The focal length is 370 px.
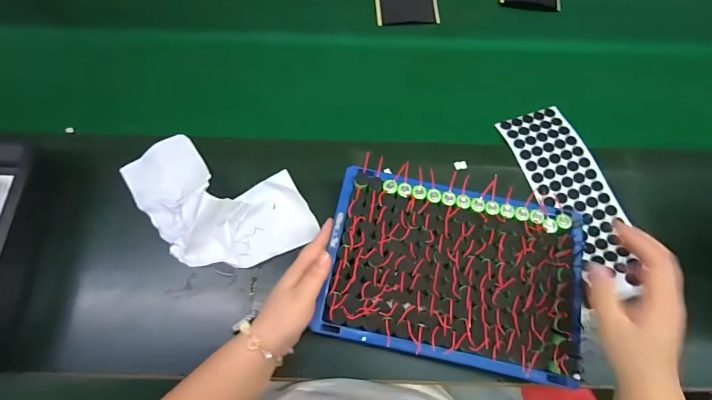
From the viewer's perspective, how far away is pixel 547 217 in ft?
1.483

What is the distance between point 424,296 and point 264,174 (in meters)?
0.282

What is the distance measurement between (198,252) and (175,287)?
0.199 ft

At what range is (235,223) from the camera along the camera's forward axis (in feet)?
1.732

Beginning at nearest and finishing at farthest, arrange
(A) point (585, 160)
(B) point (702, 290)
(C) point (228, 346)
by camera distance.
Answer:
(C) point (228, 346) → (A) point (585, 160) → (B) point (702, 290)

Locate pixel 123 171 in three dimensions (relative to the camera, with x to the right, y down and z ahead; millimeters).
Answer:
(-346, -43, 556)

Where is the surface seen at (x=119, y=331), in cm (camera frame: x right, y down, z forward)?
(-31.6, 17.6, 49.9)

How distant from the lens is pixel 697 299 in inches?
31.26

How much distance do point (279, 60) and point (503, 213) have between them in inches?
24.43

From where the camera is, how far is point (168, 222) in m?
0.518

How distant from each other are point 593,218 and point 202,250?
56.2 cm

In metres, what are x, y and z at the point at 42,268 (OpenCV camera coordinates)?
(-0.441, 0.096, 0.527)

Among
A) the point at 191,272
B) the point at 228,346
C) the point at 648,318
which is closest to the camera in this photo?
the point at 648,318

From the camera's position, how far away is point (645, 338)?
0.323 metres

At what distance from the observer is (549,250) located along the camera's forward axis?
43.3cm

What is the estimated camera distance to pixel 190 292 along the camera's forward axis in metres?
0.505

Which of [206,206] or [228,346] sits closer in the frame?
[228,346]

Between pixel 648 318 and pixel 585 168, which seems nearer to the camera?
pixel 648 318

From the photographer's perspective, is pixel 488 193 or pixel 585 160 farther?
pixel 585 160

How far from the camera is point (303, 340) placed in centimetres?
46.2

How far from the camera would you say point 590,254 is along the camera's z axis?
1.691 ft

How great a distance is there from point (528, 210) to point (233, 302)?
1.312 ft

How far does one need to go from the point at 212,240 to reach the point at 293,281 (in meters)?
0.168
